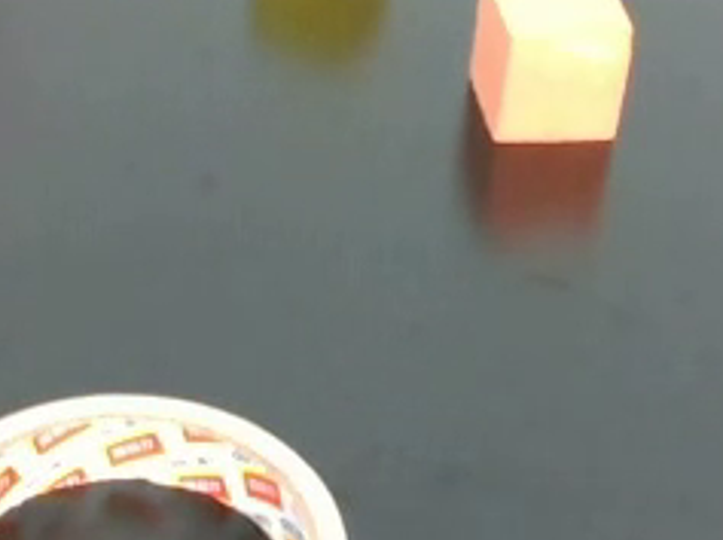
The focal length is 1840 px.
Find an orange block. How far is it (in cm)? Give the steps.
Position in the image: (550, 28)
Edges: (474, 54), (629, 54)
Size in the image = 629 - 474 = 155 px
Real size ≈ 4.7 cm
Depth = focal length * real size / size in the image = 1840 * 4.7 / 155 = 55.8 cm
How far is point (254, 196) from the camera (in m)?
0.513
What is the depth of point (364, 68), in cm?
56.9
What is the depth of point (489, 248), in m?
0.508
